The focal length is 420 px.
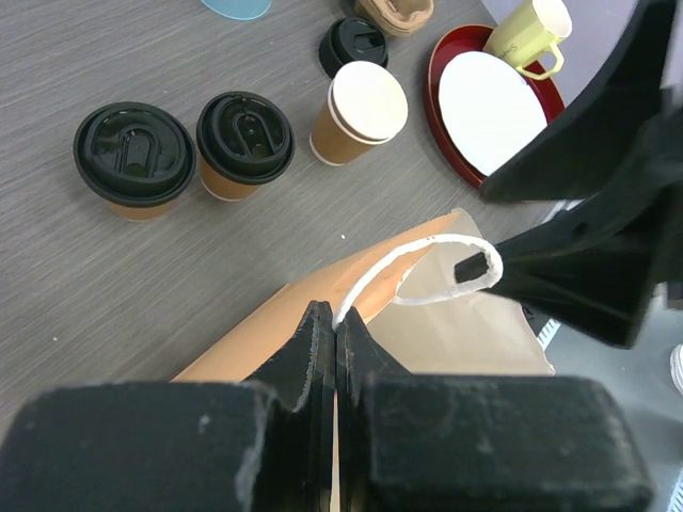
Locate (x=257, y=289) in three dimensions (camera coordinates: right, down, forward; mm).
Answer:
(-91, 33, 449)

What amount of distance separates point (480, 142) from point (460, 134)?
0.044 meters

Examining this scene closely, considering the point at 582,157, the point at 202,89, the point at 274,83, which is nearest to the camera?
the point at 582,157

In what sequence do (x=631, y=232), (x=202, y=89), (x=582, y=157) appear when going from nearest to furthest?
1. (x=631, y=232)
2. (x=582, y=157)
3. (x=202, y=89)

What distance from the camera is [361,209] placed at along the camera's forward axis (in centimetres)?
52.8

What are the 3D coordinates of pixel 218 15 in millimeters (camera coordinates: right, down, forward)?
(-149, -292, 499)

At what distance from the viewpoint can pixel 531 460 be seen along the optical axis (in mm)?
30

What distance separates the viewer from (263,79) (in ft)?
1.663

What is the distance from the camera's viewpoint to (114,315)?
386 millimetres

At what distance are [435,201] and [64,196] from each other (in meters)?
0.437

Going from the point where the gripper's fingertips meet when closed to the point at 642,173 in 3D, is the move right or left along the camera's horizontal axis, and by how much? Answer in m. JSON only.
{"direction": "right", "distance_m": 0.086}

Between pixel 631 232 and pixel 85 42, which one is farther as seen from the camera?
pixel 85 42

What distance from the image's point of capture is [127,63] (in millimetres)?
440

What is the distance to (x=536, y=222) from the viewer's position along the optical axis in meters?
0.665

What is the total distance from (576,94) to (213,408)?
914mm

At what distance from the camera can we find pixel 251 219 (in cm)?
46.3

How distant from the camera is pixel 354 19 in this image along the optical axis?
0.537 m

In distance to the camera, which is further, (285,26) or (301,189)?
(285,26)

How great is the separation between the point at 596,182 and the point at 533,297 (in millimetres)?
71

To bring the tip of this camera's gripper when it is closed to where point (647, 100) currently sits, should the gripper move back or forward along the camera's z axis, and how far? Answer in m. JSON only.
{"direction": "forward", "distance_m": 0.021}

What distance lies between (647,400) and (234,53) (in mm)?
823

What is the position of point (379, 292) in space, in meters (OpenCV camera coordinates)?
(0.018, 0.017, 0.201)

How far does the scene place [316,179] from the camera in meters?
0.509

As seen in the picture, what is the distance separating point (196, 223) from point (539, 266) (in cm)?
35.4

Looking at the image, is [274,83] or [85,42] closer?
[85,42]

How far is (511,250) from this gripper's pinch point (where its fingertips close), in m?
0.082

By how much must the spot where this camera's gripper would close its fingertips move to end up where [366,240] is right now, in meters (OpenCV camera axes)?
(0.033, -0.040, 0.373)
